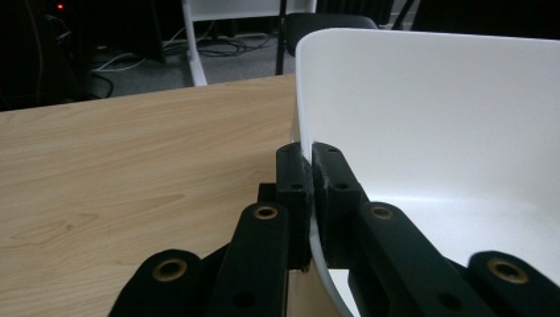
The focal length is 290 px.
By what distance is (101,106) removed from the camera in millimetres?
362

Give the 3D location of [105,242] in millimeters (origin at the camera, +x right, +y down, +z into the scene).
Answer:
(-138, 67, 226)

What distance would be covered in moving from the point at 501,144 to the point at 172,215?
28.5 cm

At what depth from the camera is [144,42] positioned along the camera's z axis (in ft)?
4.653

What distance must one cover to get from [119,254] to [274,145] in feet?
0.585

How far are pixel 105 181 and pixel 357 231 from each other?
27.2cm

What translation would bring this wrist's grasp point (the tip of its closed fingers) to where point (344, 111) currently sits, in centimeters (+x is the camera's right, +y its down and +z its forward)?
(4.0, -4.3, 11.1)

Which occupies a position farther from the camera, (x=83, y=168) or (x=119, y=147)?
(x=119, y=147)

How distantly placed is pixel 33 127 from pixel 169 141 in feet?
0.531

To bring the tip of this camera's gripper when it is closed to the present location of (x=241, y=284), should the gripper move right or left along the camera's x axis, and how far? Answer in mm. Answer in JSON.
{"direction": "left", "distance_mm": 17}

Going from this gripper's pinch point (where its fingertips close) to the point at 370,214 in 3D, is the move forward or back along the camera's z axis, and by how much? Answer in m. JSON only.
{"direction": "back", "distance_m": 0.042}

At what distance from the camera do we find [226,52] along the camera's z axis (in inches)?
72.46

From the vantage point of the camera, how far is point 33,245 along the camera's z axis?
0.222 metres

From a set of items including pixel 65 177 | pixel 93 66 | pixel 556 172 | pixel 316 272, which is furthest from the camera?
pixel 93 66

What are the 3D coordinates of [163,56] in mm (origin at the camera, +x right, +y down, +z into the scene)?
(-575, -509, 1416)

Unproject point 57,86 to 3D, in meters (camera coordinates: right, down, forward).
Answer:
(-0.901, -0.293, 1.155)

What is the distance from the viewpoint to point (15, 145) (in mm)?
302

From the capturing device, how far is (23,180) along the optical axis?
26.9 cm

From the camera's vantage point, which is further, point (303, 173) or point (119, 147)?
point (119, 147)

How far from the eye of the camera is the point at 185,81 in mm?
1578

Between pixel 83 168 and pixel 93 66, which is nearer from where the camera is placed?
pixel 83 168

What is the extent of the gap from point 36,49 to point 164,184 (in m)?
1.122

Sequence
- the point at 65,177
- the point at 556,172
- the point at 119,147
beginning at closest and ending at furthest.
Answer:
the point at 556,172, the point at 65,177, the point at 119,147

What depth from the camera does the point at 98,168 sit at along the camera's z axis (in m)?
0.284

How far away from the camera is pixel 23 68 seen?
1.005m

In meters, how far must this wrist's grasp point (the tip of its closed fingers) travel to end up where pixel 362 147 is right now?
0.142

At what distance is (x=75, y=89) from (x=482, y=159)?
4.977 feet
